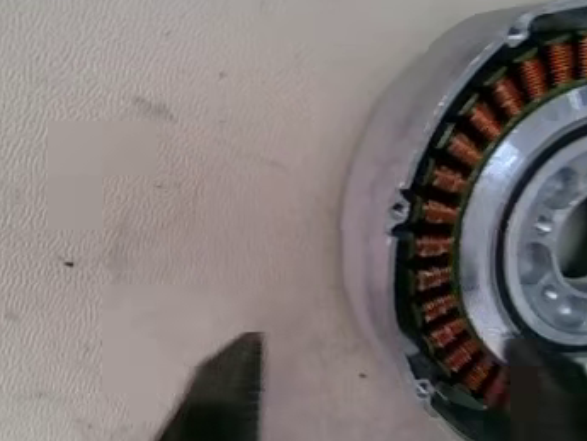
> How far would I have to move to get from point <250, 380> to point <296, 254> in a straight line, in millimeters? Reply in plain English.
approx 51 millimeters
> How far would I have to move to get from point <108, 424> to point <232, 183> in a straight line, in millimeters? Reply in plain English.
approx 53 millimeters
> How far would I have to move to get from point <116, 157> to point <453, 205> in a straight line, in millimeters? Reply in plain English.
approx 61 millimeters
> Which one is less deep in the scene, point <116, 157> or point <250, 380>? Reply in plain English.
Point <250, 380> is the nearer one.
> Camera-to-point <108, 424> range, in millimeters? Reply in plain English.
Estimated at 130 millimeters.
